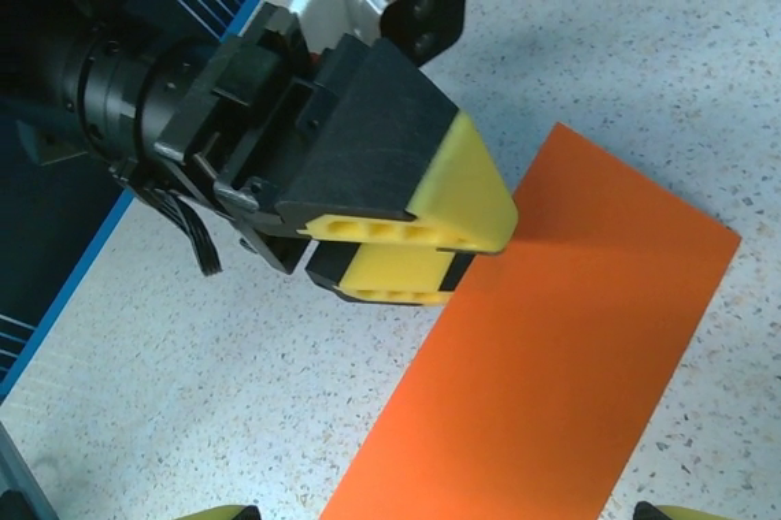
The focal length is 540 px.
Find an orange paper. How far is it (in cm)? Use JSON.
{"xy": [476, 486], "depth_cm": 20.5}
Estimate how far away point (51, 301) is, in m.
0.639
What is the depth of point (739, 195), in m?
0.235
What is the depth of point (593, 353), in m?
0.210
